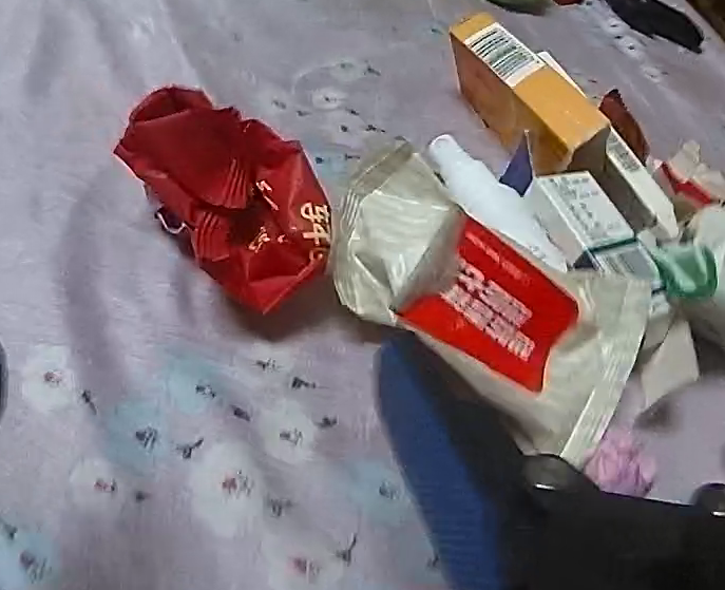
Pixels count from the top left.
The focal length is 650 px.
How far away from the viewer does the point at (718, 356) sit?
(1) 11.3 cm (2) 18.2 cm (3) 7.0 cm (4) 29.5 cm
4
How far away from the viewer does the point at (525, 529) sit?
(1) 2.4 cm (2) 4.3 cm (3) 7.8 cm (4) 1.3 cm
3
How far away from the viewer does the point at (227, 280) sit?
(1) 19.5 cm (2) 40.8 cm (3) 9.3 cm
1
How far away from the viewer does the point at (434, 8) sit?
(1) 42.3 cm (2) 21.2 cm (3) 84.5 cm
1
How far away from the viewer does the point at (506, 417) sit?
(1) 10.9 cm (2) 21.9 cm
2
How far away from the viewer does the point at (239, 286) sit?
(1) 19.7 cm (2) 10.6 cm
1
